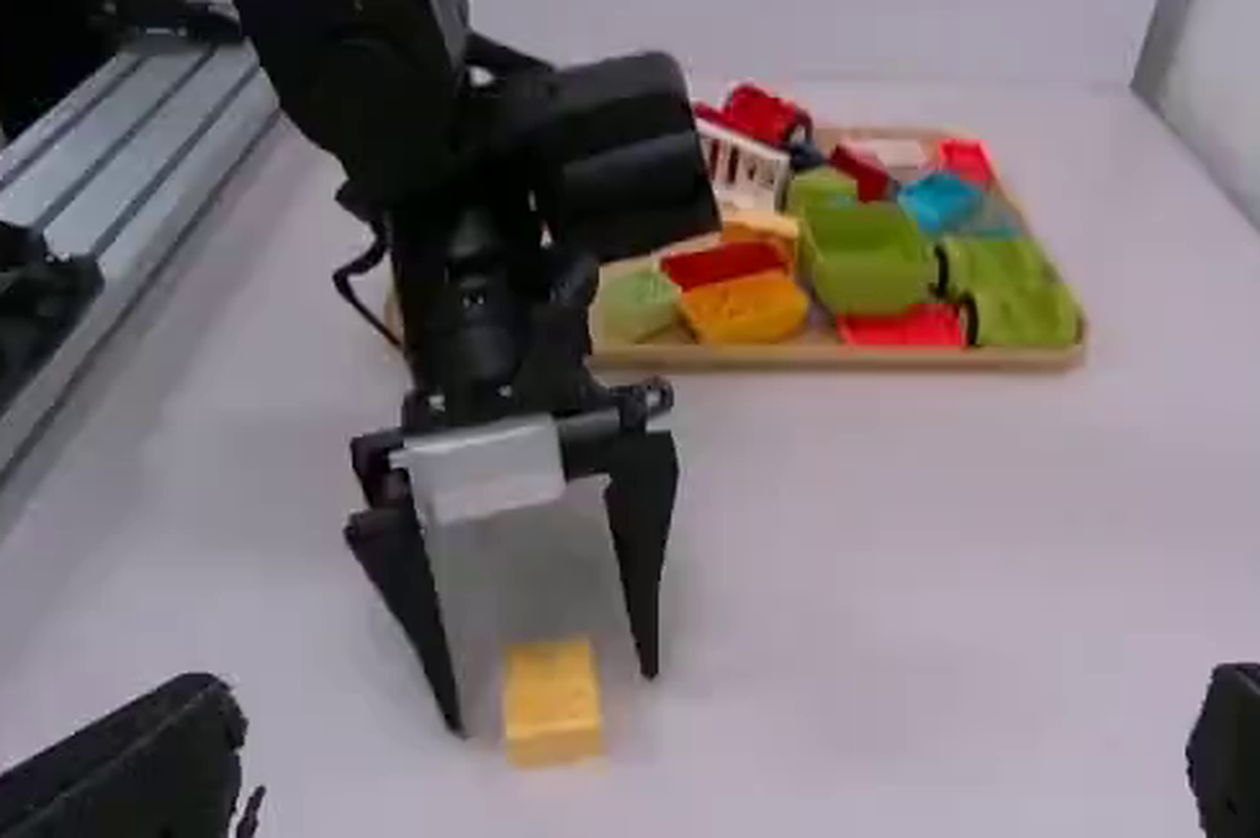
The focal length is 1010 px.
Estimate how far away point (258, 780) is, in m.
0.33
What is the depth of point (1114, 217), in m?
0.68
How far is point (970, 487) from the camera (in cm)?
46.4
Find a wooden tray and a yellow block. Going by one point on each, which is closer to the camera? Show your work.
Wooden tray: at (675, 350), depth ≈ 51.1 cm
Yellow block: at (549, 697), depth ≈ 34.1 cm
Comparison: 34.1 < 51.1
Closer: yellow block
